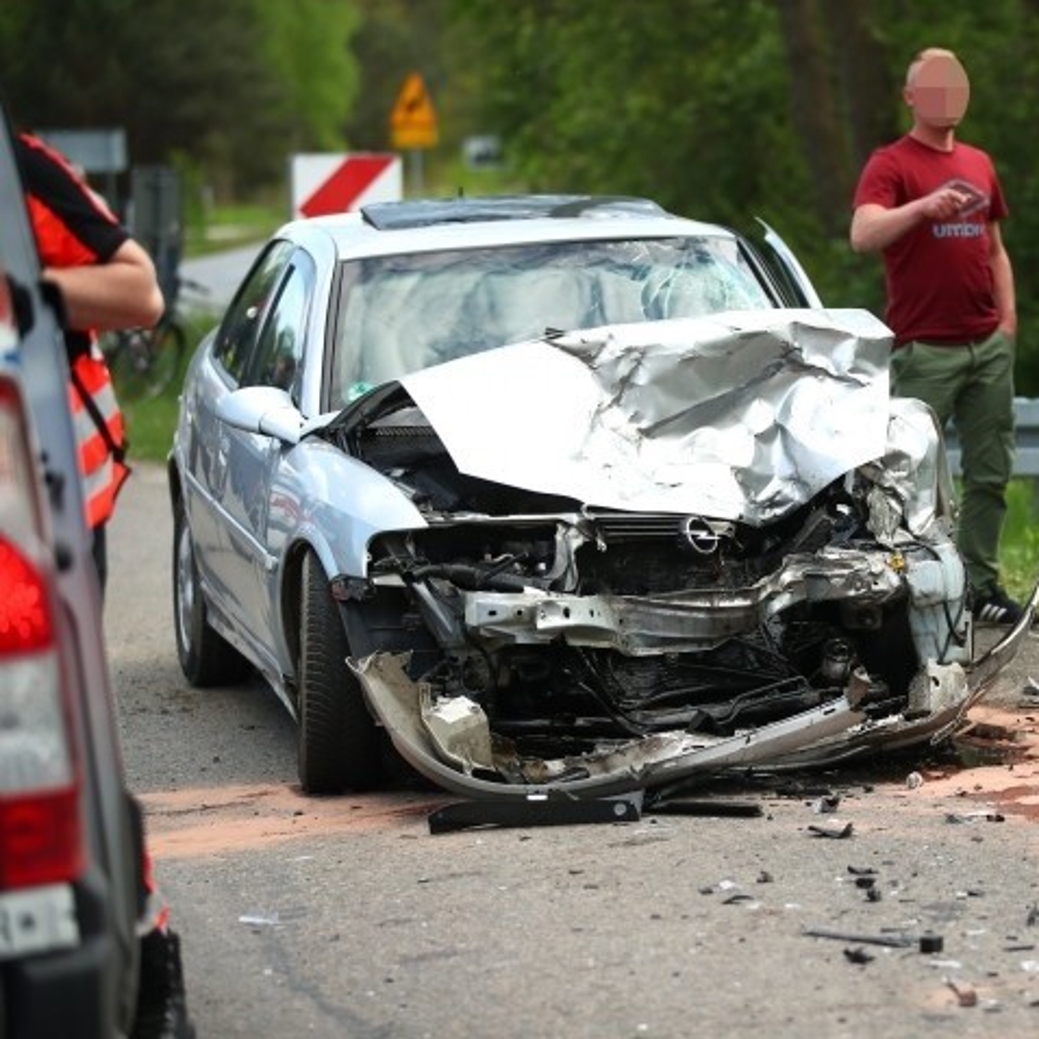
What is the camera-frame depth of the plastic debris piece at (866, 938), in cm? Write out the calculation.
Opposite edges: (802, 934), (915, 942)
Real span parallel to the image plane ≈ 23.5 cm
Apparent span = sqrt((915 - 802)^2 + (942 - 934)^2) = 113 px
Focal length ≈ 5230 px
Depth = focal length * real span / apparent span = 5230 * 23.5 / 113 = 1087.7 cm
